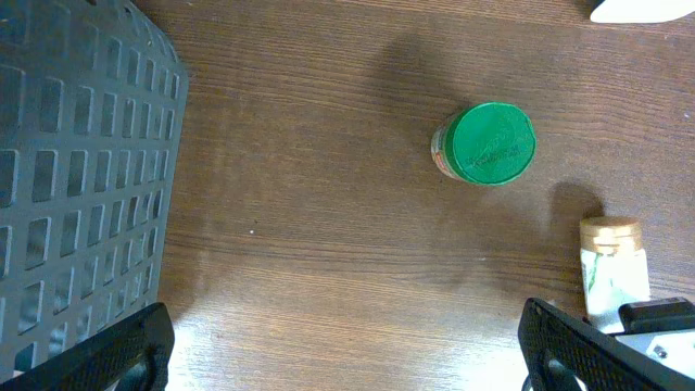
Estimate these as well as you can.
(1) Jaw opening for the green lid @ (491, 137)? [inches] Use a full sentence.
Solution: The green lid @ (491, 137) measures 2.7 in across.
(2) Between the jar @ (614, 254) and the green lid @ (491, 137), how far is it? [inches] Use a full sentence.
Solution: Between the green lid @ (491, 137) and the jar @ (614, 254), the distance is 6.8 in.
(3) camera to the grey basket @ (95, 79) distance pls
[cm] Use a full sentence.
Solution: The distance from the camera to the grey basket @ (95, 79) is 20.9 cm.
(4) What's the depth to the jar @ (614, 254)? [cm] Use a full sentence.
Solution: Seen from the camera, the jar @ (614, 254) lies at a depth of 32.4 cm.
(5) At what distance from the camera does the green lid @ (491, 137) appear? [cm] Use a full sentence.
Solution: The green lid @ (491, 137) lies at roughly 27.7 cm from the camera.
